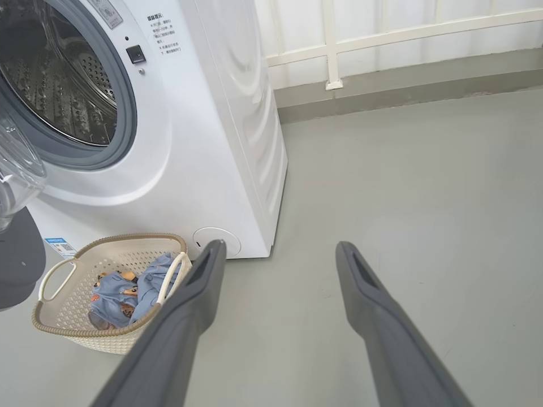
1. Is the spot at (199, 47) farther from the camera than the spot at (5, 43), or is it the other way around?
the spot at (5, 43)
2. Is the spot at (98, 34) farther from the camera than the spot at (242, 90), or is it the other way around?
the spot at (242, 90)
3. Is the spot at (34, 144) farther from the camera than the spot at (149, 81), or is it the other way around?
the spot at (34, 144)
